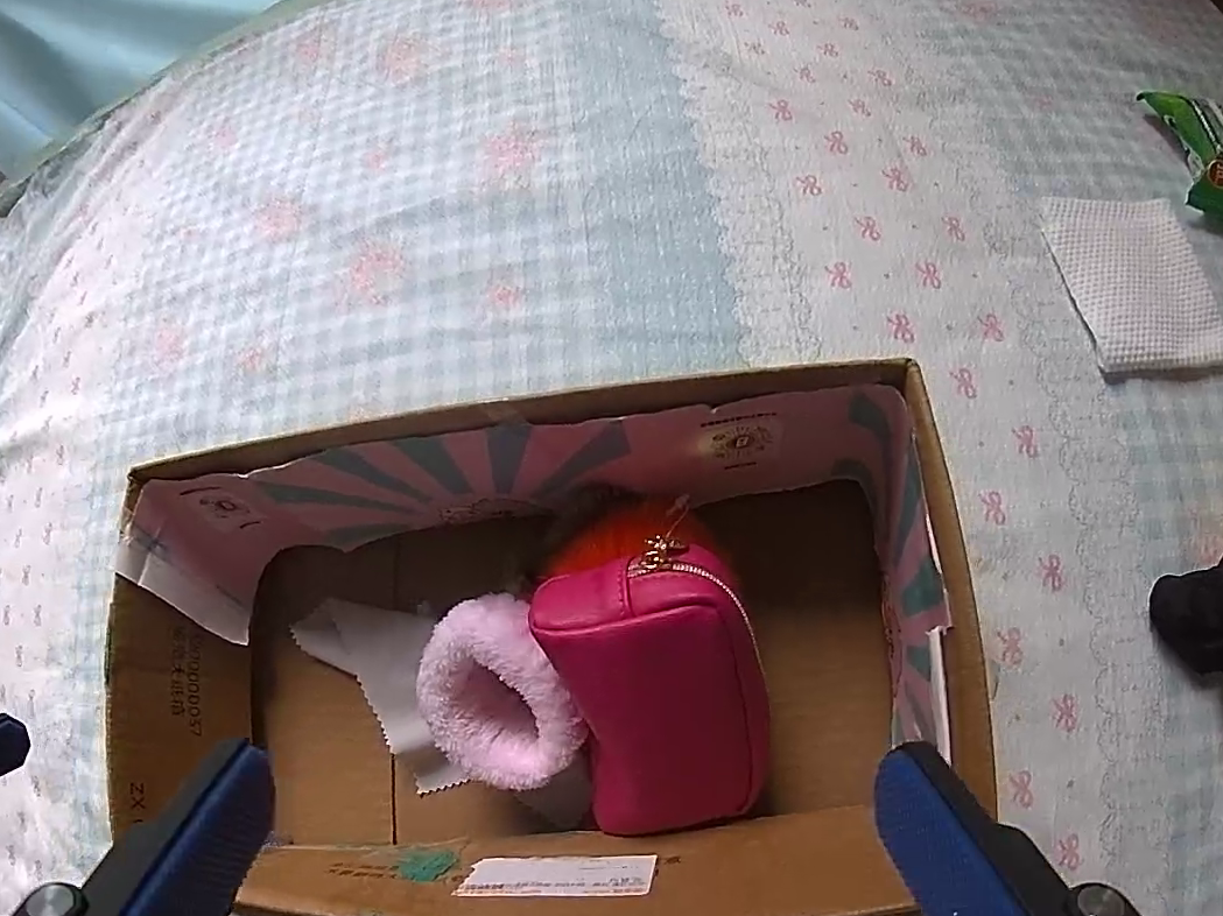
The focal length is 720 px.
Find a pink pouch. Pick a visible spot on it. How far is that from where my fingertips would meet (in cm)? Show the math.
Where the fingertips would meet: at (574, 744), depth ≈ 12.9 cm
Pink pouch: at (647, 641), depth ≈ 22.0 cm
Forward = object depth - fingertip depth = 22.0 - 12.9 = 9.1 cm
Right of the fingertips ≈ 2.3 cm
Down from the fingertips ≈ -0.7 cm
Straight-line distance = √(forward² + right² + down²) = √(9.1² + 2.3² + (-0.7)²) = 9.4 cm
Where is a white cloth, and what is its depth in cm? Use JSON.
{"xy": [1126, 262], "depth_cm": 27.5}
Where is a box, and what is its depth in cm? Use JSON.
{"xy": [381, 514], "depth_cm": 31.0}
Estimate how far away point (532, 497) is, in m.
0.296
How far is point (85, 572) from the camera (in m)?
0.403
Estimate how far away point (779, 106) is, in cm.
35.0
